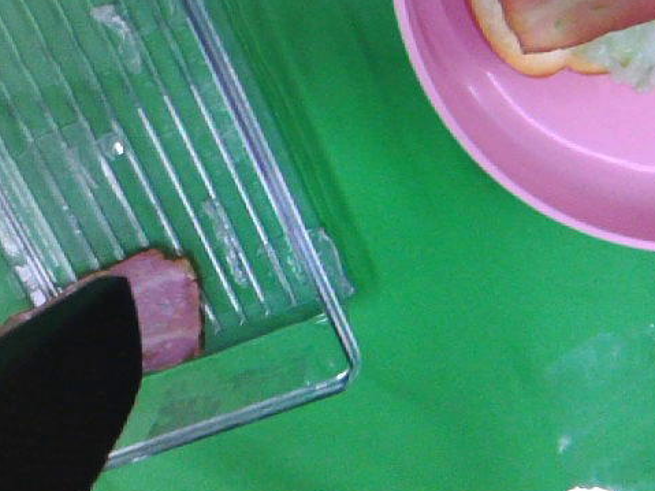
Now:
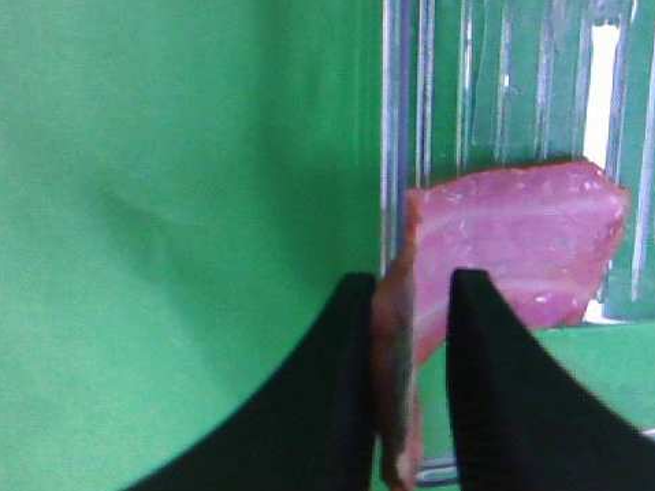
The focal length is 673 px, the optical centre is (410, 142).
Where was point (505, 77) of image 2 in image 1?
[71, 216]
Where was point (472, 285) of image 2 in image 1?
on the gripper
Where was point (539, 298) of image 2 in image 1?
[166, 346]
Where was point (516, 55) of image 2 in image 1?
[70, 200]
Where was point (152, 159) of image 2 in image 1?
out of view
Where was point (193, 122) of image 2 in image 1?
out of view
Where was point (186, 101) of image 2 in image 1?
out of view
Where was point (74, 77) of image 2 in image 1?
out of view
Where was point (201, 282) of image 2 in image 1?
out of view
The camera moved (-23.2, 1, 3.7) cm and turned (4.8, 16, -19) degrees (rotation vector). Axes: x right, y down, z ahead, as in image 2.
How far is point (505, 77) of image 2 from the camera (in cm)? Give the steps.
Same point in image 1: (71, 216)
Lens distortion: small
Corrected for the turn = (71, 216) rotated by (-4.8, -16, 19) degrees = (-230, 119)
Disparity in x = -230 - 505 = -735 px
Pixels from centre = -230 - 410 = -640 px
Depth = (focal length * move right - pixels from centre * move ahead) / disparity = (673 * (-23.2) - (-640) * 3.7) / (-735) = (-15613.6 - (-2368)) / (-735) = -13245.6 / (-735) = 18.0 cm
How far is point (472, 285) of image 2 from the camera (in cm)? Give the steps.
Same point in image 1: it moves with the camera, so can't triangulate
Depth ~ 11.2 cm
